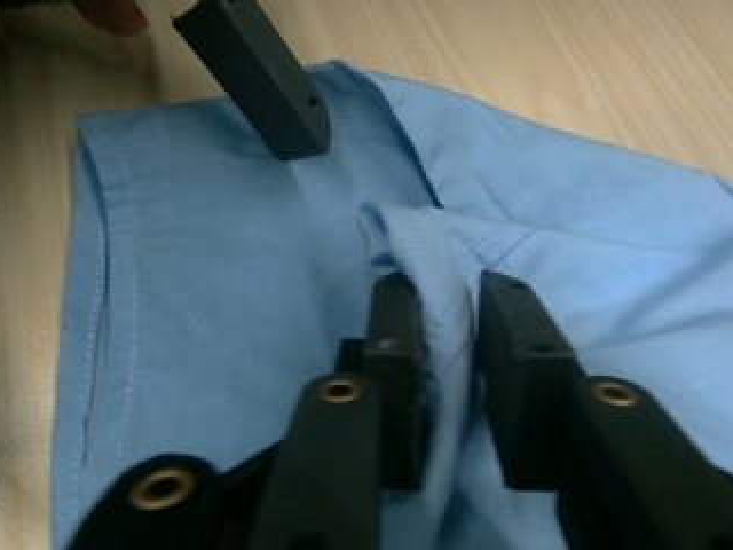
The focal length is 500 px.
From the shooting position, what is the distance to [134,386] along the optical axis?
108 millimetres

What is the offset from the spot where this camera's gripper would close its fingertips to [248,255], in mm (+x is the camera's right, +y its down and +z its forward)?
(-45, -11, 12)

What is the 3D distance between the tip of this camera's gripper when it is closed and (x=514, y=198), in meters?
0.03

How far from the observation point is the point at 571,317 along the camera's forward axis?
106 mm

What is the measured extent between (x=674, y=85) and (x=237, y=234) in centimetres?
15.3

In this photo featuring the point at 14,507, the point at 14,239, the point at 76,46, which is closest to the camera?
the point at 14,507

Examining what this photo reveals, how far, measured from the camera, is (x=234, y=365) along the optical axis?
112mm

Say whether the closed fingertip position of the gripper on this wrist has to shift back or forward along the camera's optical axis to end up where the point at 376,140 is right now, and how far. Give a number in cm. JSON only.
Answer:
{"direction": "forward", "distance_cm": 2.7}

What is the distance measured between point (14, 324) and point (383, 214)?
0.279ft

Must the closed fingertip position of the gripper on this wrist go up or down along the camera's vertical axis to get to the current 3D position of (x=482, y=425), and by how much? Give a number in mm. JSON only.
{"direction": "down", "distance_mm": 21}

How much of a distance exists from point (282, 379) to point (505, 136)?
0.260 ft

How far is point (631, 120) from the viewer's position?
6.10 inches

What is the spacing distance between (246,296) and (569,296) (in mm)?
74

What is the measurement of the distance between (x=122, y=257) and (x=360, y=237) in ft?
0.18

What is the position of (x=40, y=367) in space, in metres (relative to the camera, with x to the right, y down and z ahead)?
(-0.070, 0.020, 0.111)

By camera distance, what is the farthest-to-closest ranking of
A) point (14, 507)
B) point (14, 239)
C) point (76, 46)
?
point (76, 46), point (14, 239), point (14, 507)

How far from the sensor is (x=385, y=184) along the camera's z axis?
0.439 ft

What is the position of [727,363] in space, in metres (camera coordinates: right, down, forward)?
(0.079, 0.019, 0.103)

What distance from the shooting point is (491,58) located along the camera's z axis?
0.16 m

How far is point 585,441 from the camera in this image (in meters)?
0.06

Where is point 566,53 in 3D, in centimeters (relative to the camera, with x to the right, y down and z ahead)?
(6.9, -7.6, 16.5)

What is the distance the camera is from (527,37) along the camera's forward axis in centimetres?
16.7

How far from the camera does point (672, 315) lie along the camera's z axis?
107mm

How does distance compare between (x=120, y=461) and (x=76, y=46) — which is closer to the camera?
(x=120, y=461)

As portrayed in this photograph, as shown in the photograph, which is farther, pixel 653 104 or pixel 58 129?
pixel 653 104

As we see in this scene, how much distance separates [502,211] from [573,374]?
57 mm

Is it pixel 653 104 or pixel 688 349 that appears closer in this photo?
pixel 688 349
